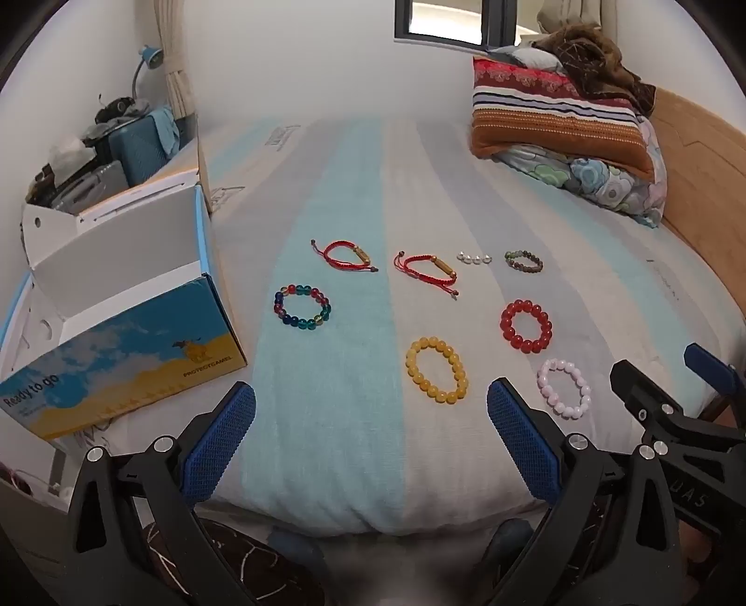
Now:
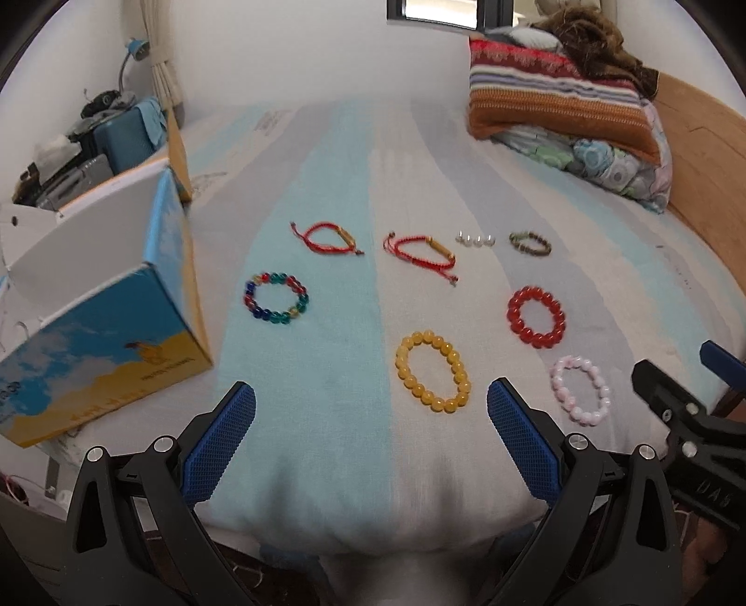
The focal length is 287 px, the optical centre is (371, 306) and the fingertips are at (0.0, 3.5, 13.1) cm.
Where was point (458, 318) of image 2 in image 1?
[458, 326]
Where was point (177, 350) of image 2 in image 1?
[220, 350]
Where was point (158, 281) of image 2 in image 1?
[212, 290]
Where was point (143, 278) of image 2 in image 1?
[199, 286]
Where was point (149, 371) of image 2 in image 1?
[191, 368]
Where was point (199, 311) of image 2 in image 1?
[233, 317]
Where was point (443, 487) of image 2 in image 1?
[447, 469]
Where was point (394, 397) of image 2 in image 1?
[406, 392]
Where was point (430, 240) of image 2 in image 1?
[434, 258]
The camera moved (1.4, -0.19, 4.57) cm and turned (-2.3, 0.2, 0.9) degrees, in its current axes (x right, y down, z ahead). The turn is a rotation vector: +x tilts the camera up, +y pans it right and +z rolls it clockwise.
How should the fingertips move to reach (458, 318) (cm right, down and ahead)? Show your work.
In image 1: (458, 326)
Lens distortion: small
Corrected for the turn = (458, 326) rotated by (2.3, -0.2, -0.9) degrees = (457, 313)
Shift in y = 313 - 318 = -5 px, too small to triangulate
Estimated depth ≈ 26.3 cm
Right of the camera ≈ 8.2 cm
Down from the camera ≈ 1.1 cm
Offset = (right, down, depth) - fingertips = (8.2, 1.1, 26.3) - (0.0, 3.5, 13.1) = (8.2, -2.4, 13.2) cm
Between the fingers? no
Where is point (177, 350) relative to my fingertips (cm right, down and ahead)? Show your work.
In image 1: (220, 350)
Lens distortion: too large to triangulate
Estimated depth ≈ 18.7 cm
Right of the camera ≈ -15.3 cm
Down from the camera ≈ 3.5 cm
Offset = (right, down, depth) - fingertips = (-15.3, 3.5, 18.7) - (0.0, 3.5, 13.1) = (-15.3, 0.0, 5.6) cm
Between the fingers? no
